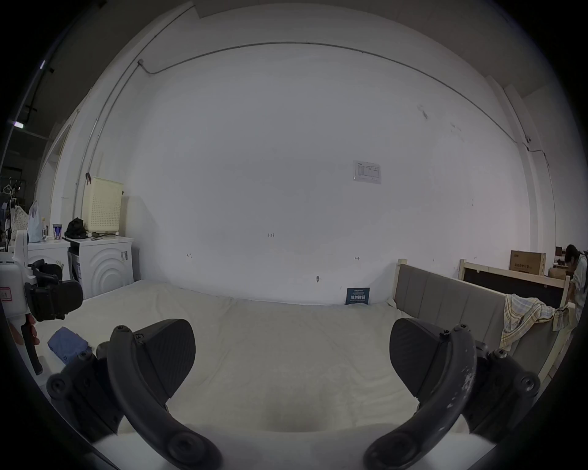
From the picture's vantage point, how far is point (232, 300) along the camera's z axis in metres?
1.040

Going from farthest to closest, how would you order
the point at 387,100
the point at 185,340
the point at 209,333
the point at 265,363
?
1. the point at 387,100
2. the point at 209,333
3. the point at 265,363
4. the point at 185,340

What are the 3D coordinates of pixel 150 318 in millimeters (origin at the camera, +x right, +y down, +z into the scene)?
(-711, 410, 602)

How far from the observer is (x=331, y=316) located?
3.028 ft

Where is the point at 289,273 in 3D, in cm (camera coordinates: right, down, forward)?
(-3.2, 25.8, 116.6)

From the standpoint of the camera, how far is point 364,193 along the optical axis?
1159 millimetres

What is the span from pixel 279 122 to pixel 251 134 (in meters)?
0.235

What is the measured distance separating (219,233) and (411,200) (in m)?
1.480

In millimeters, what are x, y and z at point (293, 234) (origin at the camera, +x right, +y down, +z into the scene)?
(-7, -5, 1165)

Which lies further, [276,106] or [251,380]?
[276,106]

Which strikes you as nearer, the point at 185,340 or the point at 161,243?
the point at 185,340

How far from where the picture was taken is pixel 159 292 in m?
0.907

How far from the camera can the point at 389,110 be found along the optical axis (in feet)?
3.729

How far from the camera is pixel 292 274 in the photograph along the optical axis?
1.166 meters

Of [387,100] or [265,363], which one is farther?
[387,100]

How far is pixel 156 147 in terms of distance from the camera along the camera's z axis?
116.6cm

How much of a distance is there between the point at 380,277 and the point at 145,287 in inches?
68.14

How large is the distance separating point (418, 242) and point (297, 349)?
3.906ft

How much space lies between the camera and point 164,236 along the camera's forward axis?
117.9 cm

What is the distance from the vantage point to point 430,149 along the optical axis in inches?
44.92

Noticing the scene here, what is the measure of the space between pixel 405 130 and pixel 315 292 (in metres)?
1.555

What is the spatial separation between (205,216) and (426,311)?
5.022 ft

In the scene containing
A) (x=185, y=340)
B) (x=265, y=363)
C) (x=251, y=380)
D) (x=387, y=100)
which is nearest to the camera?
(x=185, y=340)
